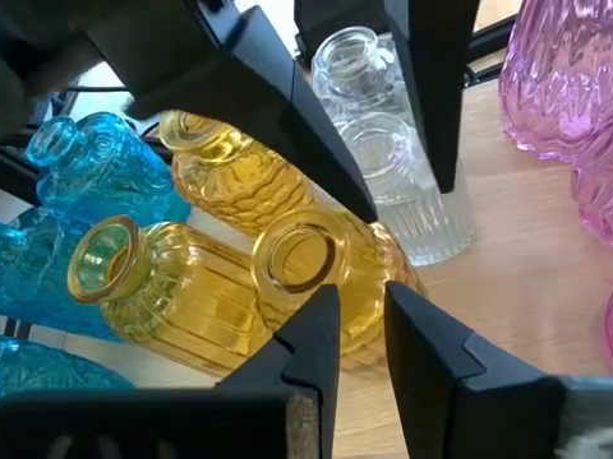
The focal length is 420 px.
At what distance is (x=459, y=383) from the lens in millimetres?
58

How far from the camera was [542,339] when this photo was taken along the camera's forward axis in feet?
0.604

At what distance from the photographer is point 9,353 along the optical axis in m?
0.193

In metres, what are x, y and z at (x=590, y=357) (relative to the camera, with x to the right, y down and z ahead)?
(0.123, 0.056, 0.173)

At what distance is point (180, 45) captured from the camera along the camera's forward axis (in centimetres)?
9.0

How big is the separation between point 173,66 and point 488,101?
0.212 metres

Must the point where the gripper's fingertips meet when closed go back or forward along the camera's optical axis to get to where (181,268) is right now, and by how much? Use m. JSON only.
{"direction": "forward", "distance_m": 0.061}

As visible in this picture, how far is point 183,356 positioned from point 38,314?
0.358 feet

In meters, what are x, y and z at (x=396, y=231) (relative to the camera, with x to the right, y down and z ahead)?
(0.042, 0.001, 0.190)

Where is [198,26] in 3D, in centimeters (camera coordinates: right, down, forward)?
(-2.3, -4.3, 8.8)

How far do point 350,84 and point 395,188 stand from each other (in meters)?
0.053

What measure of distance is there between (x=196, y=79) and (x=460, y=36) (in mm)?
61

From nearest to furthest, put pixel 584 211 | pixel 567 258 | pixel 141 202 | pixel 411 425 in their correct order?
1. pixel 411 425
2. pixel 584 211
3. pixel 567 258
4. pixel 141 202

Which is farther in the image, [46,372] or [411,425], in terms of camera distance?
[46,372]

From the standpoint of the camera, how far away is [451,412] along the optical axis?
0.061 m

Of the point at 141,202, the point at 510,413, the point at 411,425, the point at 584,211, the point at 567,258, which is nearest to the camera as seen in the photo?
the point at 510,413

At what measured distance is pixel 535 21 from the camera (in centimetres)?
18.0

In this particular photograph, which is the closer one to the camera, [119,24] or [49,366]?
[119,24]

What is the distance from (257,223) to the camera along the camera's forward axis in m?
0.220

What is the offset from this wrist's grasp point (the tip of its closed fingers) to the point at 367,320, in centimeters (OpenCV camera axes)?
(0.7, 1.3, 3.2)

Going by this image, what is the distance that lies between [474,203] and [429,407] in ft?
0.575

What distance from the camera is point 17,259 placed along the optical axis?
0.727ft

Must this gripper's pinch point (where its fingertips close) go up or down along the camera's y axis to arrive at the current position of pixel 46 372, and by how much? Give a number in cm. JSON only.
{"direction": "down", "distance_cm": 5.1}

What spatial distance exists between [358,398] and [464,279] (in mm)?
81

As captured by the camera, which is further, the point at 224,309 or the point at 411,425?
the point at 224,309

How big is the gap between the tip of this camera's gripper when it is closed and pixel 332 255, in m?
0.035

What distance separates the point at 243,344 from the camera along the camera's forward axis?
0.198 metres
